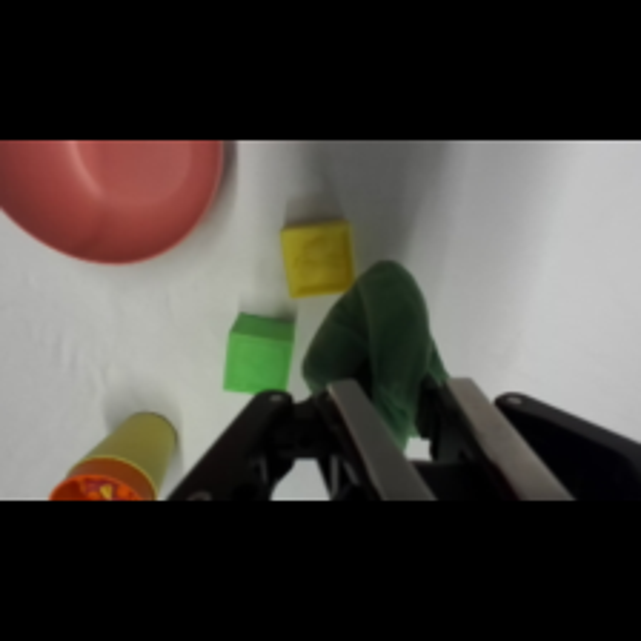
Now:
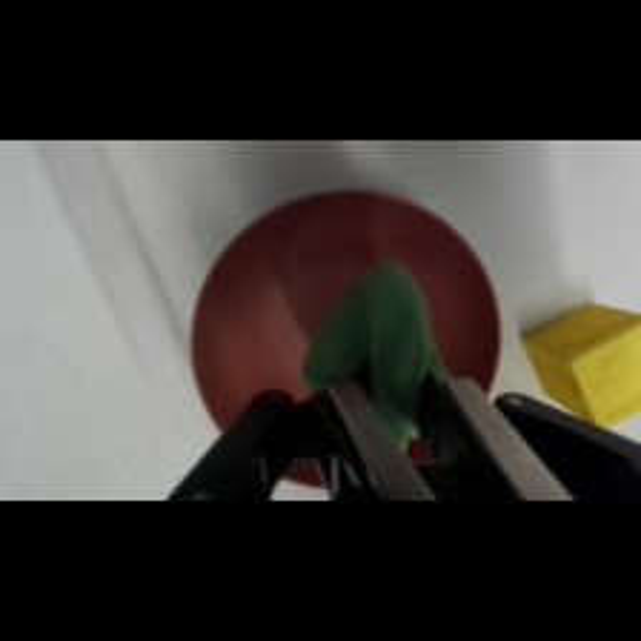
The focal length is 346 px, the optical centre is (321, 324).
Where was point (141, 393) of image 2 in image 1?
out of view
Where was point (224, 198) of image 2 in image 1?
out of view
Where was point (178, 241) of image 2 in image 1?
out of view
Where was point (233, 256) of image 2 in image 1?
out of view
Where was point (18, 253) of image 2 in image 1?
out of view
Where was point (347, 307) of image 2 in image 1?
moved
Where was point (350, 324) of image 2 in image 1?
moved
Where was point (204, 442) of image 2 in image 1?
out of view
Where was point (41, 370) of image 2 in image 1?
out of view
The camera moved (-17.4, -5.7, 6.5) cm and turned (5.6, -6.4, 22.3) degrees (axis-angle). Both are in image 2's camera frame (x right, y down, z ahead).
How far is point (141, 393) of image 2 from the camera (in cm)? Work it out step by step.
Match in image 1: out of view, so can't triangulate
Depth ~ 26.0 cm
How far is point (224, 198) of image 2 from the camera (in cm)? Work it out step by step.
Match in image 1: out of view, so can't triangulate
Depth ~ 23.2 cm
